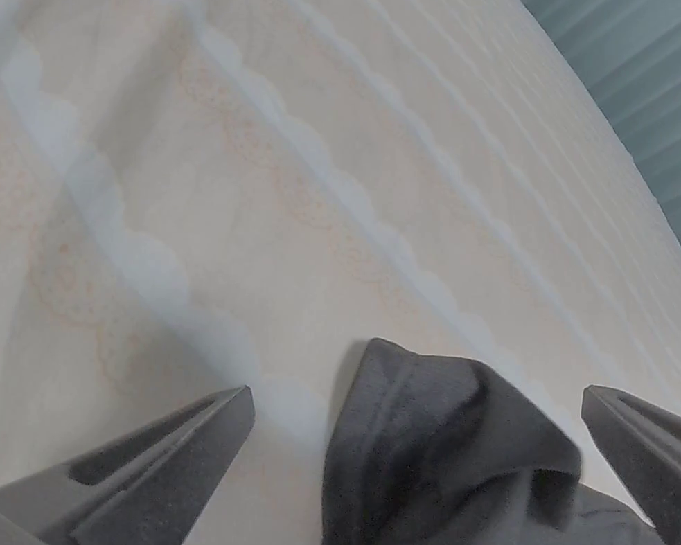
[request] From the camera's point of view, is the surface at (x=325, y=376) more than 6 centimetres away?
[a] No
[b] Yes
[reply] b
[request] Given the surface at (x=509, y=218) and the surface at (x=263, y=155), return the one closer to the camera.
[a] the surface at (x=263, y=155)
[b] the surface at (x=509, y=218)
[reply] a
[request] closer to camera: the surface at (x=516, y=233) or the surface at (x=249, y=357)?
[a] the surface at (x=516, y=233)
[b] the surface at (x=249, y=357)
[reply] b
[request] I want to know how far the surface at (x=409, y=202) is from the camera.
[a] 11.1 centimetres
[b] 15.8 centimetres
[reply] b
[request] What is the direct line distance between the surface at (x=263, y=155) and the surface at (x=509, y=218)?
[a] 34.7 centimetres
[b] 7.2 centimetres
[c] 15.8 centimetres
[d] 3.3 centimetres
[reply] c
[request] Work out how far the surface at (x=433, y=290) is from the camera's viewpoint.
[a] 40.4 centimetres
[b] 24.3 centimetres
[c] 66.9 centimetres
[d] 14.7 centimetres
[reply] d
